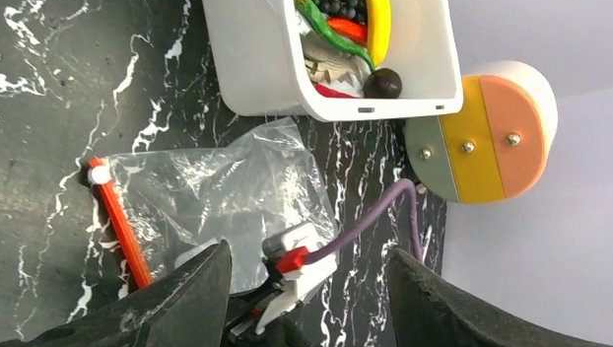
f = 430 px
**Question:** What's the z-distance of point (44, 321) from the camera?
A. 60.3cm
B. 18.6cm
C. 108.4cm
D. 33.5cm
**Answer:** D. 33.5cm

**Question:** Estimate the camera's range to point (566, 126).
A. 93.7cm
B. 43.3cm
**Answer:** A. 93.7cm

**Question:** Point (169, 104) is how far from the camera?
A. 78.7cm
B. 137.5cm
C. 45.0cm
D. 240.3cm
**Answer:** C. 45.0cm

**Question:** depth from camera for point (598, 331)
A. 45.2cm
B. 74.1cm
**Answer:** B. 74.1cm

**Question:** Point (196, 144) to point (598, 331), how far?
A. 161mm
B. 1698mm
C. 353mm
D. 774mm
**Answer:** D. 774mm

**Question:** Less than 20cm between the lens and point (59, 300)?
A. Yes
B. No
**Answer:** B. No

